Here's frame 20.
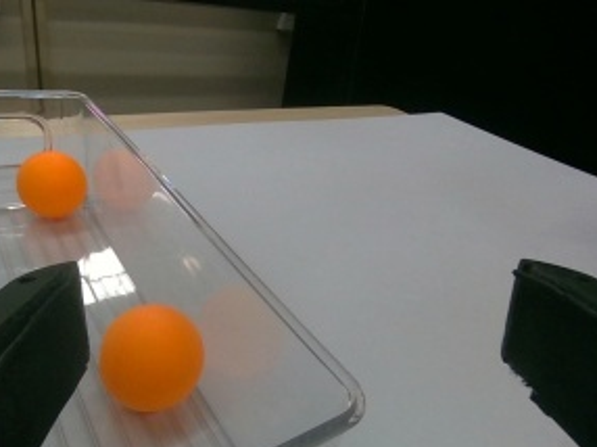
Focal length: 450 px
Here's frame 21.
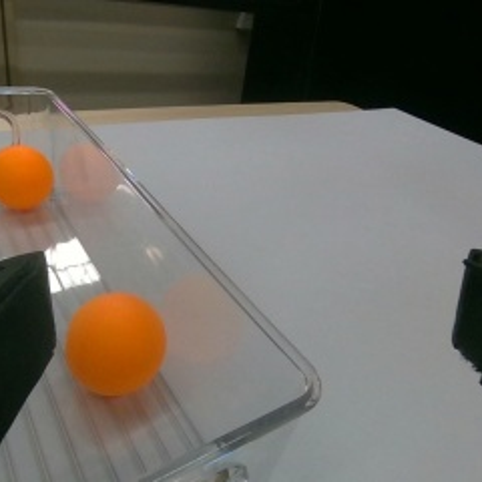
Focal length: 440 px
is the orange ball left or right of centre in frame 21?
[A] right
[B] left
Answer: B
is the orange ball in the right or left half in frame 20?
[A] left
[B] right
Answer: A
